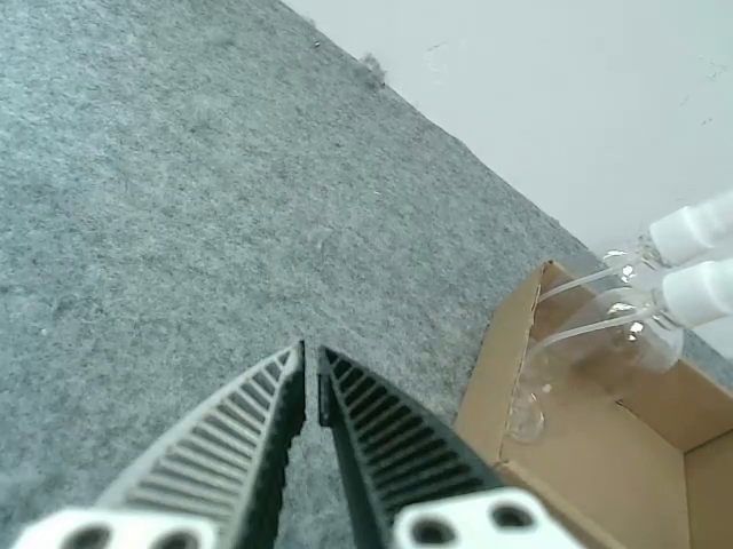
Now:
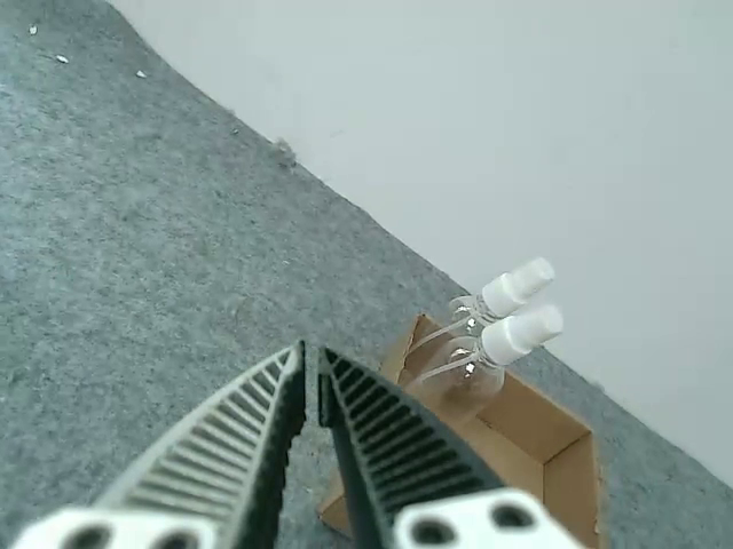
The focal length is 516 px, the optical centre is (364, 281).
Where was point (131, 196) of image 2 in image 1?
[200, 105]
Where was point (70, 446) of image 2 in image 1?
[125, 396]
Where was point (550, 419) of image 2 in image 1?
[697, 398]
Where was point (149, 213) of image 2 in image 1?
[221, 126]
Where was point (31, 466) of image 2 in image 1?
[77, 417]
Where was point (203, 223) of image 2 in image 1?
[282, 142]
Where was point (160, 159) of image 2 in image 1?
[234, 67]
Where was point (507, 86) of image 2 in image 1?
out of view
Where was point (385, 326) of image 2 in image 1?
[491, 276]
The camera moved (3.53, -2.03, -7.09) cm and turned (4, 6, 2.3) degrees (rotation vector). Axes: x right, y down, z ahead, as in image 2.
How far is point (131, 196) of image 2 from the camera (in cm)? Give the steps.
In image 1: (200, 105)
Lens distortion: small
Without the rotation = (200, 105) rotated by (-4, -6, -2.3) degrees = (136, 146)
Shift in y = 146 - 196 = -50 px
Pixels from centre = 146 - 281 = -135 px
Depth = (focal length × move down - pixels from centre × move ahead) / shift = (516 × (-2.03) - (-135) × (-7.09)) / (-50) = (-1047.48 - 957.15) / (-50) = -2004.63 / (-50) = 40.1 cm
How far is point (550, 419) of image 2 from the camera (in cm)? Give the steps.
In image 1: (697, 398)
Lens distortion: small
Without the rotation = (697, 398) rotated by (-4, -6, -2.3) degrees = (635, 416)
Shift in x = 635 - 550 = 85 px
Pixels from centre = 635 - 364 = 271 px
Depth = (focal length × move right - pixels from centre × move ahead) / shift = (516 × 3.53 - 271 × (-7.09)) / 85 = (1821.48 - (-1921.39)) / 85 = 3742.87 / 85 = 44.0 cm
